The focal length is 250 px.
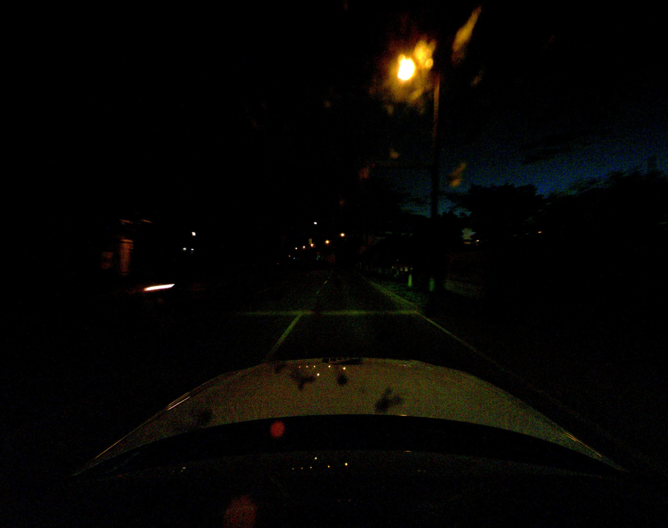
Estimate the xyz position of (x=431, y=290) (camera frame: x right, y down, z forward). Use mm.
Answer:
(4224, 1264, 11384)

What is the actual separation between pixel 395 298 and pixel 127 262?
47.0ft

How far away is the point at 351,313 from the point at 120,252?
14217 mm

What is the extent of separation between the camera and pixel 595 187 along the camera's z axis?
17403mm

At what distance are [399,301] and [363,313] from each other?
2787mm

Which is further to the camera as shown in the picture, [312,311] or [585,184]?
[585,184]

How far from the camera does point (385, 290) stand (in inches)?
524

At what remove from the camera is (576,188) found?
18.4m

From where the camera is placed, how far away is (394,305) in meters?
8.70

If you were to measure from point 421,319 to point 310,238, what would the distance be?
44.8 m

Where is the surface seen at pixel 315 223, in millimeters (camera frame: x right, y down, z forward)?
(-3823, -6423, 41619)

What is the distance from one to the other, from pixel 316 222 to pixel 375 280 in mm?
24526

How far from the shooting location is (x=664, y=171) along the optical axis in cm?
1450

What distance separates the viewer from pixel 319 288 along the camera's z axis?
47.8ft

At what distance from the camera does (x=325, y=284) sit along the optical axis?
57.0ft

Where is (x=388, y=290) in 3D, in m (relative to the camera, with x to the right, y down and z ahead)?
(2.60, 1.46, 13.01)

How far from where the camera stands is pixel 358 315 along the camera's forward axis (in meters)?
7.07

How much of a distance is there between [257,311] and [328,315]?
2312mm

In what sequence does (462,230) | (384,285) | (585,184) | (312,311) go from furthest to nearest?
(462,230) → (585,184) → (384,285) → (312,311)

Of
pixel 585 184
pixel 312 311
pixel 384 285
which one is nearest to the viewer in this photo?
pixel 312 311

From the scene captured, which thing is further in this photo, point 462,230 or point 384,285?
point 462,230

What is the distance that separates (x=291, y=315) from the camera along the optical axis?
7.08 meters
